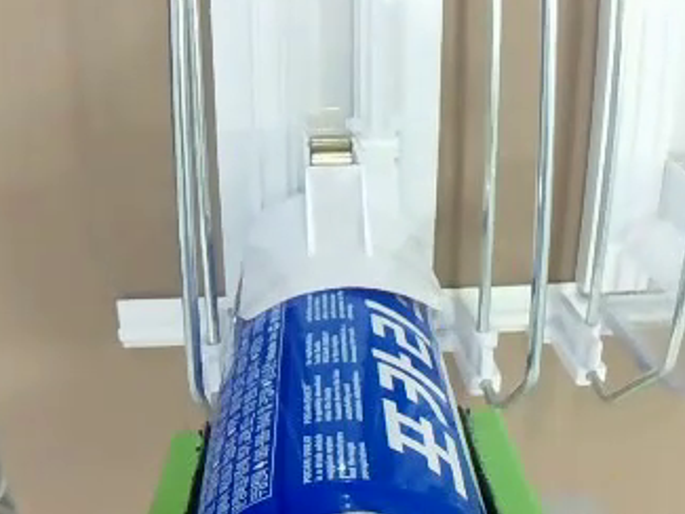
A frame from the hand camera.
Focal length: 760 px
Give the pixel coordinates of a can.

348,409

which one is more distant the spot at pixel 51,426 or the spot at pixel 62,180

the spot at pixel 51,426

